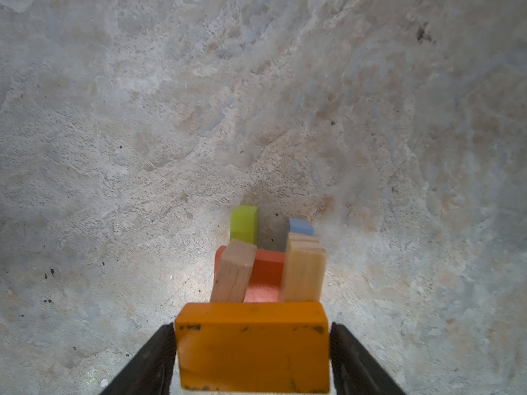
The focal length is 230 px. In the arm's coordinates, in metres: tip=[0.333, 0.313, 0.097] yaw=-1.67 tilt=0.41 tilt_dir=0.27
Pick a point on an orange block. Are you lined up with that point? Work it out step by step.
Orange block: pixel (252, 343)
Going straight down, the gripper lands at: (248, 338)
Offset right in the image ≈ 0.002 m
Offset up in the image ≈ 0.005 m (as if seen from straight overhead; perspective puts the point's pixel below the landing spot)
Image right, in the arm's axes = (cos(yaw), sin(yaw)) = (cos(-1.67), sin(-1.67)) = (-0.099, -0.995)
Image up, in the arm's axes = (-sin(yaw), cos(yaw)) = (0.995, -0.099)
Move = offset right × image right + offset up × image up = 0.002 × (-0.099, -0.995) + 0.005 × (0.995, -0.099) = (0.005, -0.002) m
New position = tip + move = (0.333, 0.313) + (0.005, -0.002) = (0.338, 0.311) m
Length of the move = √(0.005² + (-0.002)²) = 0.005 m
Lined up (within 0.02 m)? 0.005 < 0.02, so yes
